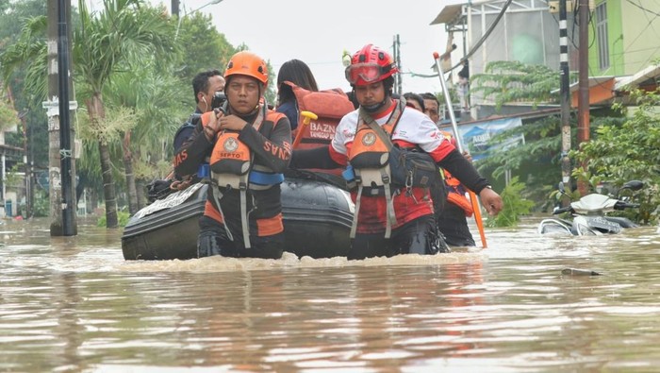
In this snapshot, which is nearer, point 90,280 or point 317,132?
point 90,280

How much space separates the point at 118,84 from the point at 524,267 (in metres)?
26.7

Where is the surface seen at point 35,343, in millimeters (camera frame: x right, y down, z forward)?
(-978, 520, 4484)

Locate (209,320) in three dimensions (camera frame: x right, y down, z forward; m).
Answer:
(-0.45, 0.50, 5.00)

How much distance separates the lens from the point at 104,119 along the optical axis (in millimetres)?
28359

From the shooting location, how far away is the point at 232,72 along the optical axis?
8.45 metres

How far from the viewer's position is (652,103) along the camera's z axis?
20078mm

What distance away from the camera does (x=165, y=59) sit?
27547 millimetres

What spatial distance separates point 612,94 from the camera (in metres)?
34.4

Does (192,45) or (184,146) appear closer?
(184,146)

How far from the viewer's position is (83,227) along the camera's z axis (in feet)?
102

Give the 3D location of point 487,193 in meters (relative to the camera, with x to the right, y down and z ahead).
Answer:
(0.96, 0.04, 8.25)

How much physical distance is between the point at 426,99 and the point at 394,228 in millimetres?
3265

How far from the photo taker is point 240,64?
27.8ft

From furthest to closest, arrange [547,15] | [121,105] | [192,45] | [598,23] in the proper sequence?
[192,45] → [547,15] → [598,23] → [121,105]

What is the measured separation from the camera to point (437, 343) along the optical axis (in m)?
4.11

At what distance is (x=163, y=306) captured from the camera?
573 cm

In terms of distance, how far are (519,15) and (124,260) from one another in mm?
45304

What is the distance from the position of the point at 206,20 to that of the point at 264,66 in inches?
2409

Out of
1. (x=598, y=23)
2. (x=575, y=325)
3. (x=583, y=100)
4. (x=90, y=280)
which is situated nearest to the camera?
(x=575, y=325)

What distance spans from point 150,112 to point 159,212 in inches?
1028

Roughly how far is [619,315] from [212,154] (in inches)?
163
